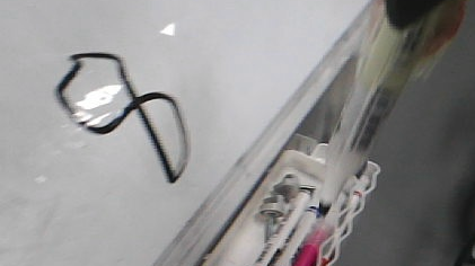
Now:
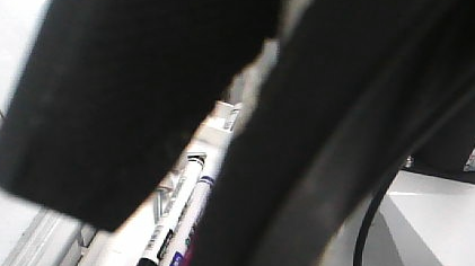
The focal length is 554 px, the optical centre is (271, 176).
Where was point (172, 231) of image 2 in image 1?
[279, 250]
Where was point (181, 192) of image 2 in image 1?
[290, 217]
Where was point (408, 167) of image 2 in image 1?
out of view
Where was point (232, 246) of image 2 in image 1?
moved
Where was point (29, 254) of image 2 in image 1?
[191, 237]
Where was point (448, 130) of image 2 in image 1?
out of view
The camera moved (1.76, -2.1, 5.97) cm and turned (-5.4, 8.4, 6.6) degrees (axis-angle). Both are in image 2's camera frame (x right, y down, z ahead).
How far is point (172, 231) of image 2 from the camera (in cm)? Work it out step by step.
Match in image 1: (279, 250)
Lens distortion: small
Without the rotation = (279, 250) rotated by (5.4, -8.4, -6.6) degrees = (203, 201)
Parallax in x = 203 − 172 = 31 px
Pixels from centre = 203 − 271 = -68 px
Depth = (focal length × move right − pixels from centre × move ahead) / parallax = (554 × 1.76 − (-68) × 5.97) / 31 = (975.04 − (-405.96)) / 31 = 1381 / 31 = 44.5 cm
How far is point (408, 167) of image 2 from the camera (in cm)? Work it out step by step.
Match in image 1: out of view, so can't triangulate
Estimated depth ≈ 40.8 cm
